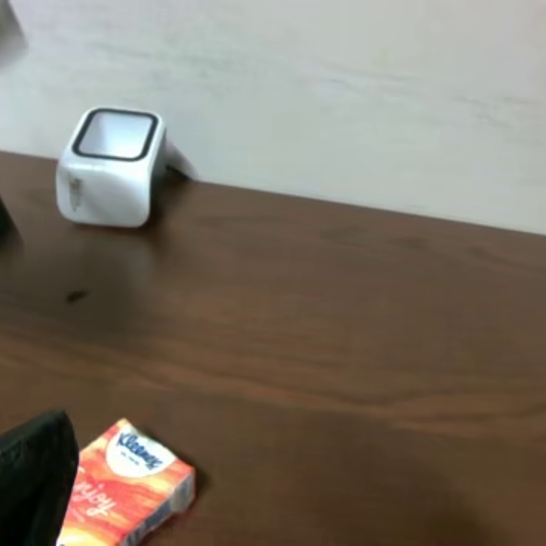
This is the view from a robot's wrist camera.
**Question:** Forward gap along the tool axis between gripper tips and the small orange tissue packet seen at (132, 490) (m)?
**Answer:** Roughly 0.087 m.

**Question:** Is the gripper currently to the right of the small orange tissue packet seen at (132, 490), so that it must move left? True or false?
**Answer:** true

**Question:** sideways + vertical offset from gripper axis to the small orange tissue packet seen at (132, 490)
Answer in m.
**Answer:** 0.083 m left, 0.110 m down.

